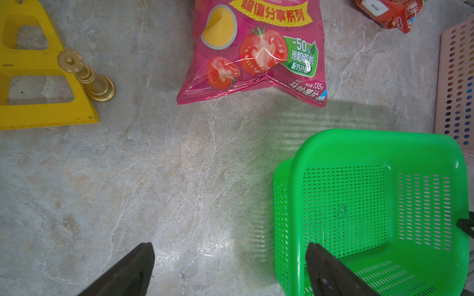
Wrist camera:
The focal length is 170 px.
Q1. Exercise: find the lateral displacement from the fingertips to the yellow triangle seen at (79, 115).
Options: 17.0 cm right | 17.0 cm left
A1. 17.0 cm left

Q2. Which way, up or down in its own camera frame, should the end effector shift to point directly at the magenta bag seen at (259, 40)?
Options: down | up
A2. up

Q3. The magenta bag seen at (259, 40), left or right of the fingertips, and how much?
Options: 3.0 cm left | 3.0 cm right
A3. 3.0 cm right

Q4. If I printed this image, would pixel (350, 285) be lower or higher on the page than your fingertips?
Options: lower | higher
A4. lower

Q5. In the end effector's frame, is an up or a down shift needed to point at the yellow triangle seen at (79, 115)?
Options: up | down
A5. up

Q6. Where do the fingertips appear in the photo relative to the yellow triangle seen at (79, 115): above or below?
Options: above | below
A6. below

